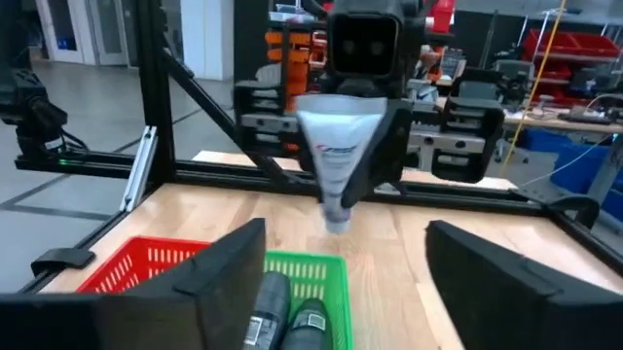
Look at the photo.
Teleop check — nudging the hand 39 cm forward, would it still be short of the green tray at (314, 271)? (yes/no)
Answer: no
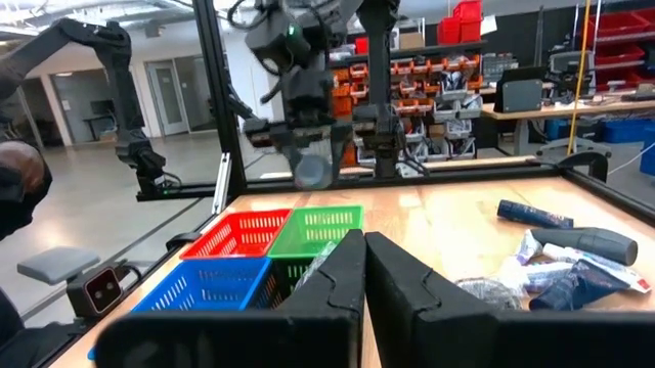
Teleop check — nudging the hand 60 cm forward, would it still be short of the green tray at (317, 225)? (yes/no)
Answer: no
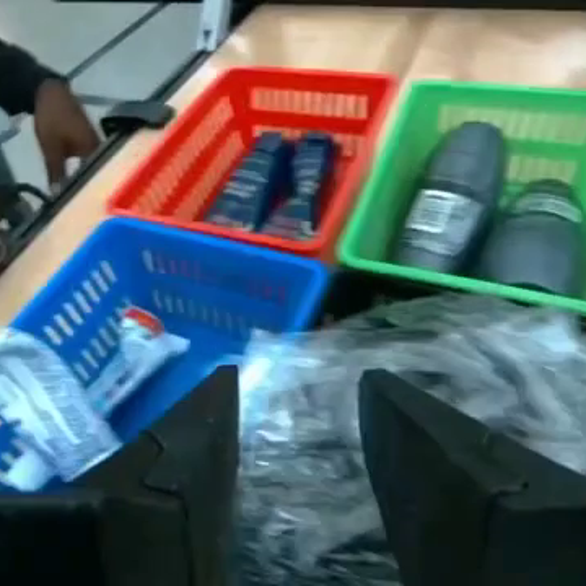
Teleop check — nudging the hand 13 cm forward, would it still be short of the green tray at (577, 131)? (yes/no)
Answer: yes
